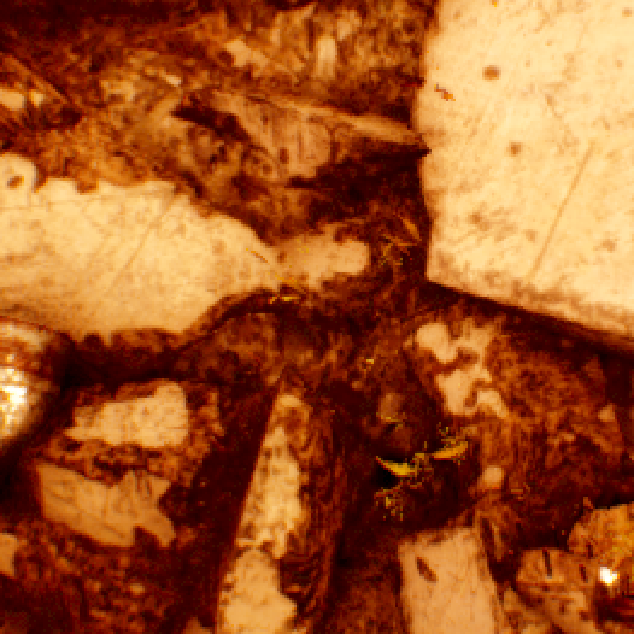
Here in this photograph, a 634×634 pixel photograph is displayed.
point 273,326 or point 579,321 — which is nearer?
point 579,321

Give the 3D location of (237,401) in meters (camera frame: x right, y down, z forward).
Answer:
(-0.37, 0.42, 4.12)

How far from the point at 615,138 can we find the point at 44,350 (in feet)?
9.66

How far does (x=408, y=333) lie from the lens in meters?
4.11

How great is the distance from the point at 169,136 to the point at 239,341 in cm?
126

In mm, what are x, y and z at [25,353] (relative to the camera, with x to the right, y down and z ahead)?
(-1331, 150, 3944)

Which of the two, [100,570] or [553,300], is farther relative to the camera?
[100,570]

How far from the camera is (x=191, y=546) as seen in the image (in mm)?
4030

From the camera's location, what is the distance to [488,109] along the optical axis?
394cm

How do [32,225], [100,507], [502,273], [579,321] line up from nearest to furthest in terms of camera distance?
[579,321] < [502,273] < [100,507] < [32,225]

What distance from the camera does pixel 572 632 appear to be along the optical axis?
3.46 metres

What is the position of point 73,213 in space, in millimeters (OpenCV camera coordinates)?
(-1303, -594, 4526)

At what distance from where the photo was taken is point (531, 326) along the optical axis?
3.86m

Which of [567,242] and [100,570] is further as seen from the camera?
[100,570]

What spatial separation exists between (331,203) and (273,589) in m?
2.09

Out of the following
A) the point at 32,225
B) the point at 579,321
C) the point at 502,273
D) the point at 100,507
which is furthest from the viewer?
the point at 32,225

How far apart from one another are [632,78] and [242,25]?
7.48 ft

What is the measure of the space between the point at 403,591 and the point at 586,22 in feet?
9.86

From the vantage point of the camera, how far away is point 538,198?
144 inches

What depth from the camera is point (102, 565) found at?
409 cm

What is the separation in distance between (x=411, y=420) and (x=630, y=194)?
5.55 ft

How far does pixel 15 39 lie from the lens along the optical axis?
4701mm

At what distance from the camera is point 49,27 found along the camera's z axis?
4736mm
